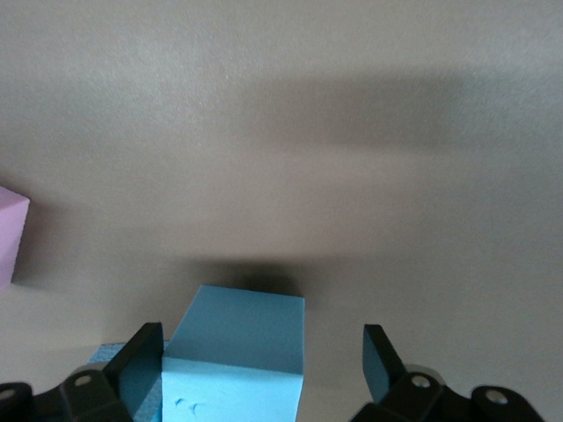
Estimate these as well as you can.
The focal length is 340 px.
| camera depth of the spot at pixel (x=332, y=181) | 0.171 m |
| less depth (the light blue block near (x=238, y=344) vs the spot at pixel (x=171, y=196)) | the light blue block near (x=238, y=344) |
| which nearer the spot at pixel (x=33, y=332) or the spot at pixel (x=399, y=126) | the spot at pixel (x=399, y=126) |
